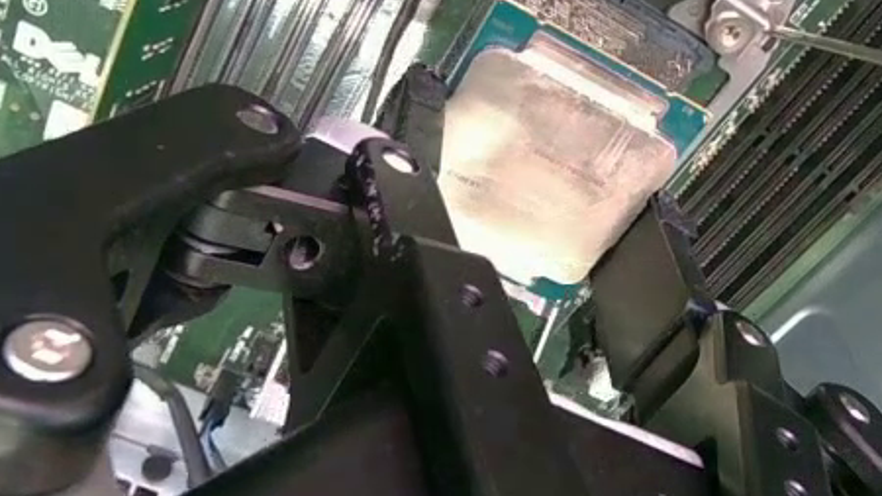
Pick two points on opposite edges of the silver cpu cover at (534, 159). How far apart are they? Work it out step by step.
Actual span ≈ 4.0 cm
Opposite edges: (448, 116), (636, 212)
Apparent span = √((636 - 448)² + (212 - 116)²) = 211 px
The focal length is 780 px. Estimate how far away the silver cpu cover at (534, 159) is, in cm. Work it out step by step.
Depth = focal length × actual span / apparent span = 780 × 4.0 / 211 = 14.8 cm
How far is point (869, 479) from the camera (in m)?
0.101
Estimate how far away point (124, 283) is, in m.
0.085
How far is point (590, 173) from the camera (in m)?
0.143
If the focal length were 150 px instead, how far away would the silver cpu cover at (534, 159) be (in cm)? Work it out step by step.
Depth = focal length × actual span / apparent span = 150 × 4.0 / 211 = 2.8 cm
